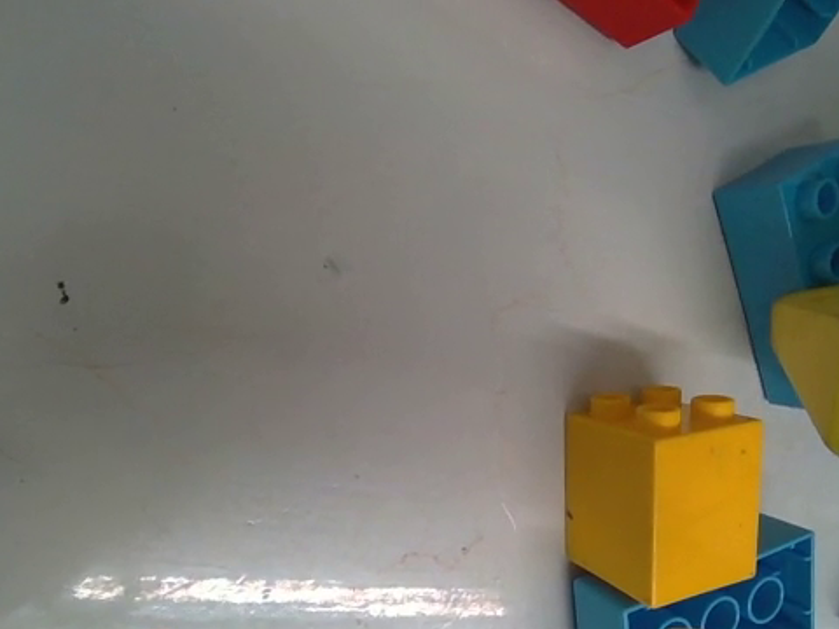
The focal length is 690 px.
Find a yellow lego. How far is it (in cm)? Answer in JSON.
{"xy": [663, 474], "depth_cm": 14.3}
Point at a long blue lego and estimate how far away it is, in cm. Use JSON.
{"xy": [803, 228], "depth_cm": 16.3}
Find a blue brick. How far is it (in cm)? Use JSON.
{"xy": [738, 32], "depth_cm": 14.9}
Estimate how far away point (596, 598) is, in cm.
16.5
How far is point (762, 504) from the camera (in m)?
0.20
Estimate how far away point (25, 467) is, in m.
0.12
